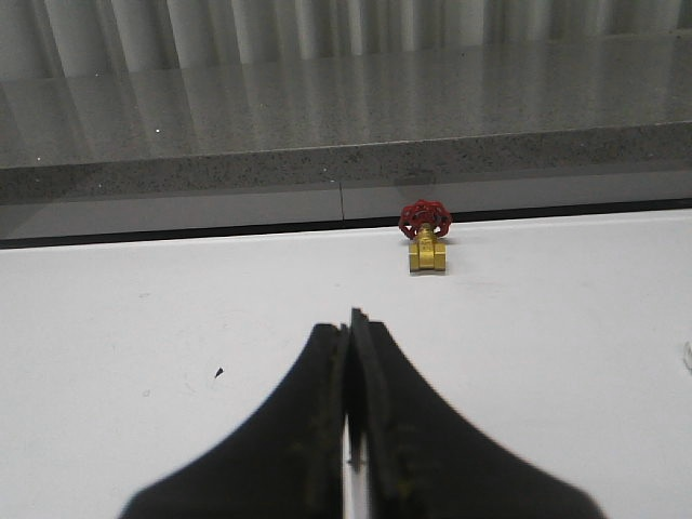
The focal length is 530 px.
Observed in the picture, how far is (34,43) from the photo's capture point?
1.111 meters

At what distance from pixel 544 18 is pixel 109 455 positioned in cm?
100.7

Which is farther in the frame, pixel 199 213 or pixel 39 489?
pixel 199 213

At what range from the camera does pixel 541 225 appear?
0.554m

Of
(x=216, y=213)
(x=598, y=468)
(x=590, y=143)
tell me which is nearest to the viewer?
(x=598, y=468)

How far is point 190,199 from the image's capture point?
1.929 feet

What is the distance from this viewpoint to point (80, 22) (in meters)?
1.086

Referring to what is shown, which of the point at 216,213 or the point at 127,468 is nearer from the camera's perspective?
the point at 127,468

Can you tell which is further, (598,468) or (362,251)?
(362,251)

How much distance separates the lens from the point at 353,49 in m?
1.025

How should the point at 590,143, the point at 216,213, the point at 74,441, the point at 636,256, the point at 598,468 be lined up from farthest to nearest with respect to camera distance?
1. the point at 216,213
2. the point at 590,143
3. the point at 636,256
4. the point at 74,441
5. the point at 598,468

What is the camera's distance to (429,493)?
0.198 feet

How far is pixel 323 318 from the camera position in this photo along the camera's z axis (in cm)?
44.8

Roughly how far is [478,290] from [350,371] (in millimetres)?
366

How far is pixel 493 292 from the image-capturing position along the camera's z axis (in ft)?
1.496

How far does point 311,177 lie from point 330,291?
0.466ft

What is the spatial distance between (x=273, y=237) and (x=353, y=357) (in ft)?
1.593

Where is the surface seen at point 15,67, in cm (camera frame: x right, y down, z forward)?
(-71.5, -36.2, 115.2)

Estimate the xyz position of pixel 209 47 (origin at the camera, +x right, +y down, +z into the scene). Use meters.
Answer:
(-0.282, -0.386, 1.093)

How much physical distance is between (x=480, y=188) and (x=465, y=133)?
62 millimetres

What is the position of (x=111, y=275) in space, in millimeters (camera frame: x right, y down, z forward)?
(-242, 41, 550)

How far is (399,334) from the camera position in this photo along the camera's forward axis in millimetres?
418

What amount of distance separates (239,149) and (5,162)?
0.271m
